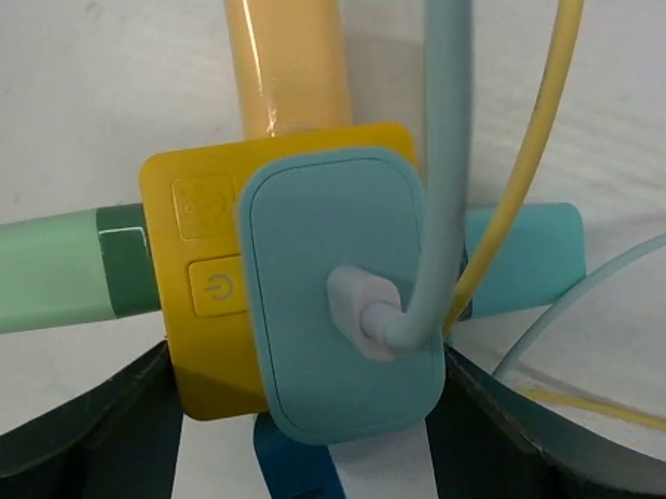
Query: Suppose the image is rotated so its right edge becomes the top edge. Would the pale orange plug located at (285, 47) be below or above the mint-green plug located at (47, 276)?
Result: Above.
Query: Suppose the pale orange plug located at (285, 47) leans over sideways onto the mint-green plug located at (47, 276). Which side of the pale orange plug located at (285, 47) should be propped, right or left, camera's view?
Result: Left.
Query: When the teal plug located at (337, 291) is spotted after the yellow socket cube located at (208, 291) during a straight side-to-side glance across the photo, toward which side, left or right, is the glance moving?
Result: Right.
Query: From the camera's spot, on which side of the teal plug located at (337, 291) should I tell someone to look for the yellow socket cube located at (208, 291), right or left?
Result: Left.
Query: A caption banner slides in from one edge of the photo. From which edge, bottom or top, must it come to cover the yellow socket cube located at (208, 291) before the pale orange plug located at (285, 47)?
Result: Bottom.
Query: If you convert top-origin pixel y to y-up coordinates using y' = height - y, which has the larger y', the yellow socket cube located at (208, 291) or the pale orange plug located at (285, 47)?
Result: The pale orange plug.
